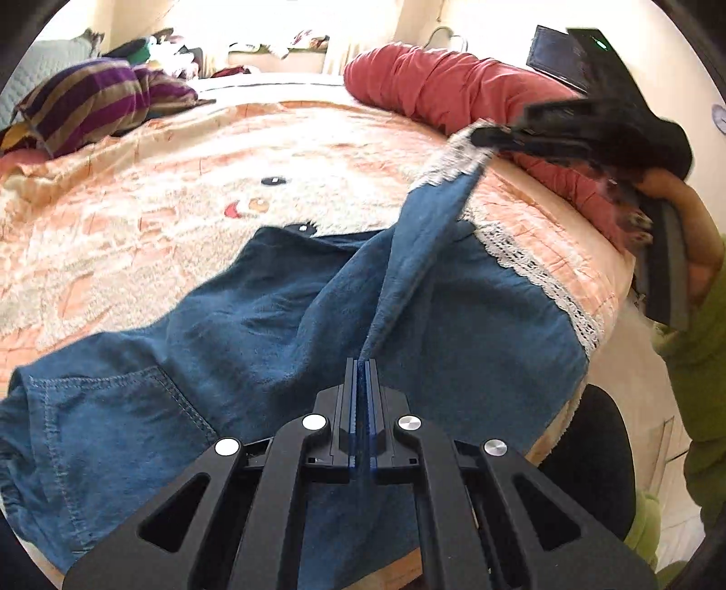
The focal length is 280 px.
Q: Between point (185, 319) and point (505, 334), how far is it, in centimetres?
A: Around 22.3 centimetres.
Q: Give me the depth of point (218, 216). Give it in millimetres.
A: Roughly 254 millimetres.
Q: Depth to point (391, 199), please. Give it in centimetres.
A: Roughly 33.7 centimetres.
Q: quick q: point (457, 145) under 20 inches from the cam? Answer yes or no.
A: yes
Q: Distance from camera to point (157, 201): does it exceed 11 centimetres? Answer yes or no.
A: yes
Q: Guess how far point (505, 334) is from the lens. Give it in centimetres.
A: Looks like 19.5 centimetres.
